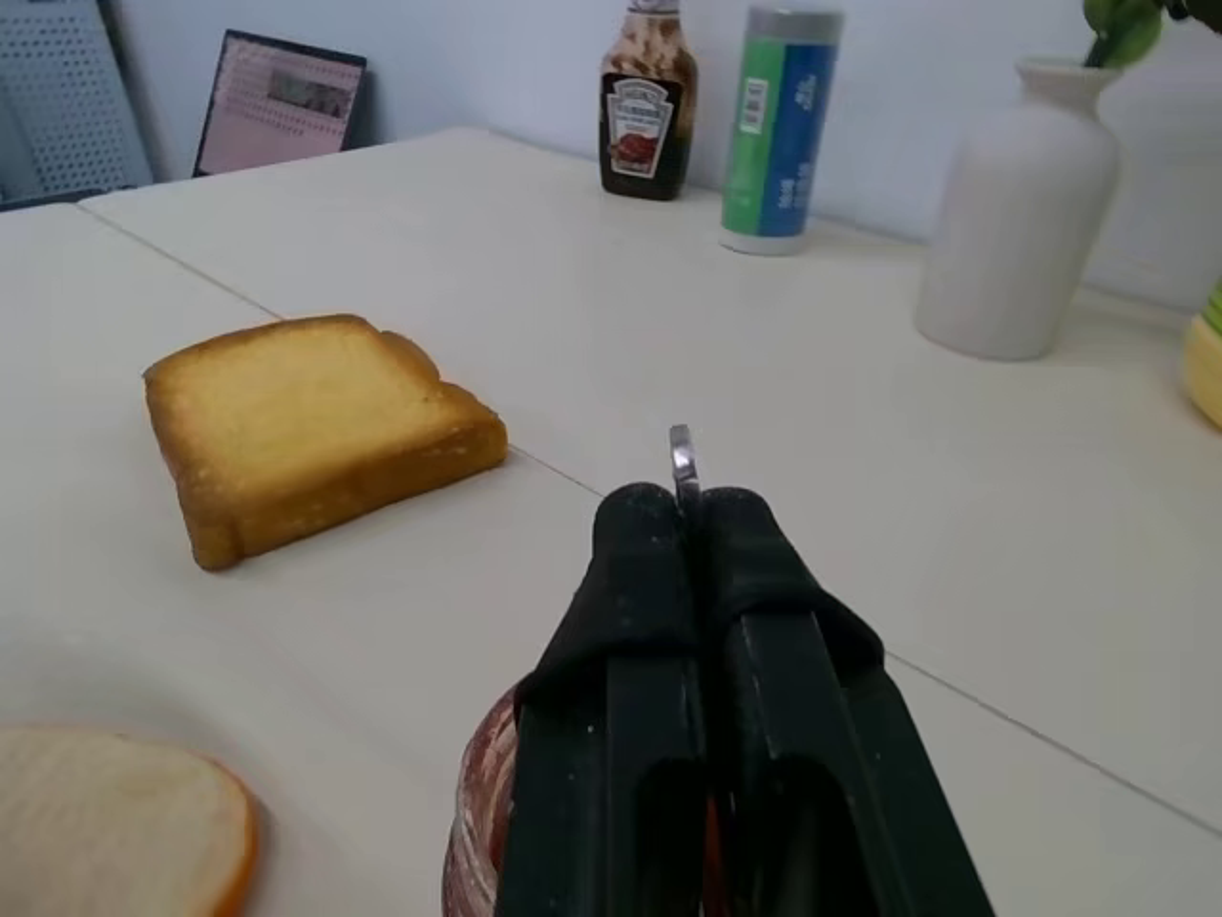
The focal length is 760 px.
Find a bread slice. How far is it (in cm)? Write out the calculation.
Position in the image: (302, 425)
Edges: (171, 471), (437, 371)
Span in pixels = sqrt((437 - 171)**2 + (471 - 371)**2) = 284 px
Real span ~ 10.4 cm
Depth = focal length * real span / span in pixels = 760 * 10.4 / 284 = 27.8 cm
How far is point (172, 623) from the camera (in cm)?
22.2
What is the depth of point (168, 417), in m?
0.278
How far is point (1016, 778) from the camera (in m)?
0.193
